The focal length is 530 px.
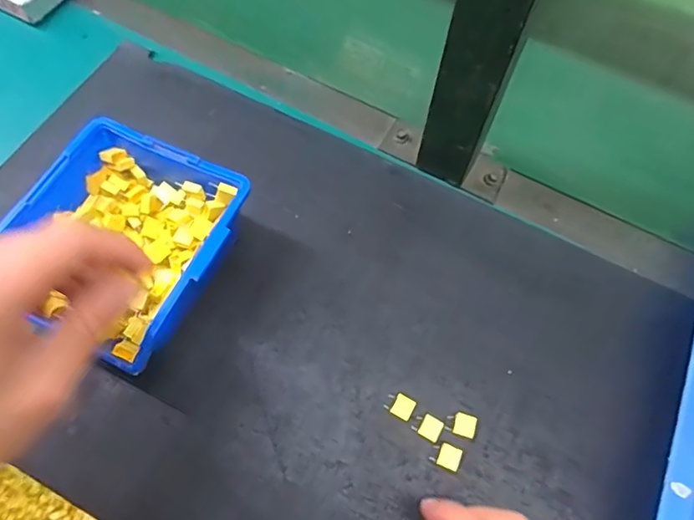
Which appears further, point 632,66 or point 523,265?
point 632,66

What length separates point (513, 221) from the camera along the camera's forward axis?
40.7 cm

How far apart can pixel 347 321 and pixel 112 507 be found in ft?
0.597

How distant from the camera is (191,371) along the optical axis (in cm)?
34.3

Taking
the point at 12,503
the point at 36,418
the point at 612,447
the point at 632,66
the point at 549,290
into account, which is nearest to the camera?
the point at 36,418

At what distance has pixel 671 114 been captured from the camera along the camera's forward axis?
451mm

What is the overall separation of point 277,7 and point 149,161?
313 mm

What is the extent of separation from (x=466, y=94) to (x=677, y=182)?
0.223 m

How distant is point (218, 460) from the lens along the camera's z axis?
32.5cm

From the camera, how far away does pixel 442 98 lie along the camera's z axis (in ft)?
1.139

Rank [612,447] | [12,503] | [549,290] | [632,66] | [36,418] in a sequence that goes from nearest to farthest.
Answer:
[36,418]
[612,447]
[549,290]
[632,66]
[12,503]

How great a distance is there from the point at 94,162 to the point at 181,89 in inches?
4.82

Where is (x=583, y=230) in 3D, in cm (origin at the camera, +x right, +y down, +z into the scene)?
(18.3, -2.3, 41.0)

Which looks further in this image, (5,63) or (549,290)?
(5,63)

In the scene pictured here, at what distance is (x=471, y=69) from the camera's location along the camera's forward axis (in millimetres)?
313

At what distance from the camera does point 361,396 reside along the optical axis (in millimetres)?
345

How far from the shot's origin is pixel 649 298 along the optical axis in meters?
0.382

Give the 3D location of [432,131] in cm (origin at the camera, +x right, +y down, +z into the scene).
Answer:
(6.2, -9.3, 38.2)

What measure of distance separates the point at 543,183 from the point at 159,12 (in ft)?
1.352

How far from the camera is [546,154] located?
0.434 m

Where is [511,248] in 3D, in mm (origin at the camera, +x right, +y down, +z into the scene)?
(122, -8, 395)

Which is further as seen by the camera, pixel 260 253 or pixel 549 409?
pixel 260 253

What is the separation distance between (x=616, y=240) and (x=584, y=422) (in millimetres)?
148
